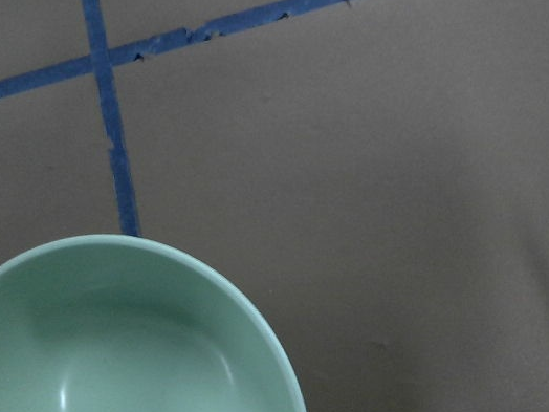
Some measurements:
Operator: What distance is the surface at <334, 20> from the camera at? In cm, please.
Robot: 23.1 cm
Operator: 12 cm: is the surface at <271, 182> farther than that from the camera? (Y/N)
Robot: Y
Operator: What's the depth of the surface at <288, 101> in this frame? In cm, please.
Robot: 23.2 cm
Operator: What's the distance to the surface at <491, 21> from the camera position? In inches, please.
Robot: 8.7 in
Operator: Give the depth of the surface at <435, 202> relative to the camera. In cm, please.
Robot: 22.0 cm
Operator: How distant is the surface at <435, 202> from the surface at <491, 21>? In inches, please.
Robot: 3.4 in
